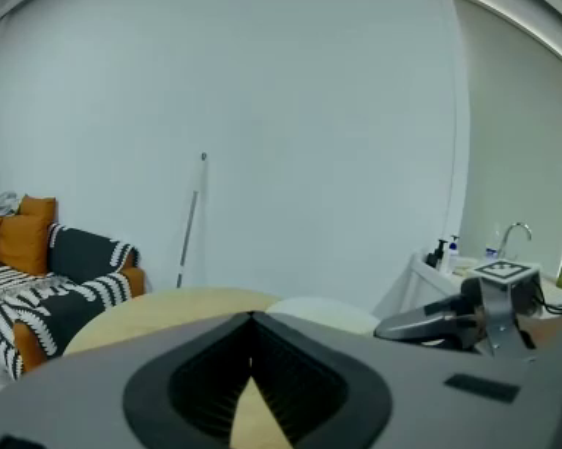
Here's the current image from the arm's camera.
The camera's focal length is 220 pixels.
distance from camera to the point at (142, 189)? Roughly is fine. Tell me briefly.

The point at (142, 189) has a depth from the camera of 37 inches.

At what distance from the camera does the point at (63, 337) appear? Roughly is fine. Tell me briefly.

The point at (63, 337) appears at a camera distance of 19 inches.

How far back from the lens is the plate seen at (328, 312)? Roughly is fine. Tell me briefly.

The camera sees the plate seen at (328, 312) at a depth of 10 inches.

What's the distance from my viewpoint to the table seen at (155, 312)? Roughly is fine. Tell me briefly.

Relative to the camera, the table seen at (155, 312) sits at a depth of 18 inches.

